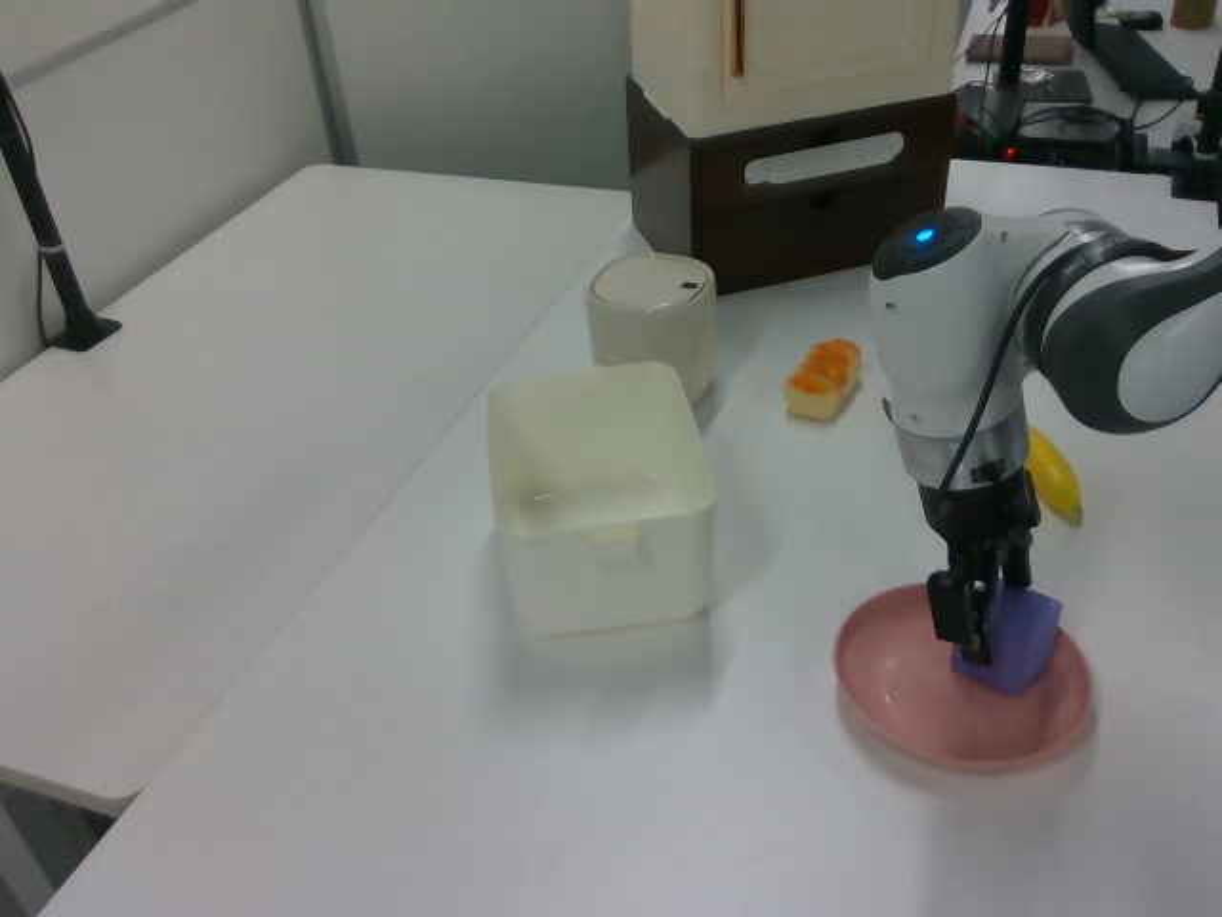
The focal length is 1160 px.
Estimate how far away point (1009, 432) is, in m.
0.781
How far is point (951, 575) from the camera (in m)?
0.842
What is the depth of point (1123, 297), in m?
0.667
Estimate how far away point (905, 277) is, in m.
0.723
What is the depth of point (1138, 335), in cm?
65.6
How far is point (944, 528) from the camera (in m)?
0.843
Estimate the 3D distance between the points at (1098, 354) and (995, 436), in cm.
12.0
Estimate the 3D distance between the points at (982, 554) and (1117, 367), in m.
0.227
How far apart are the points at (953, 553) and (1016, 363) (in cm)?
15.2
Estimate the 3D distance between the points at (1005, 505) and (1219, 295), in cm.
21.5
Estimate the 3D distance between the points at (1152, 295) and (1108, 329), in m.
0.030
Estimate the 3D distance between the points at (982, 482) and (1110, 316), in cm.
16.7
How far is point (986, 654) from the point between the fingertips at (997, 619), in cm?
4.9
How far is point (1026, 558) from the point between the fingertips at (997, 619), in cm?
5.4
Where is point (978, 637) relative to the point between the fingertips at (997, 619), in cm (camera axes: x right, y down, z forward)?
-3.0, 0.6, -4.7
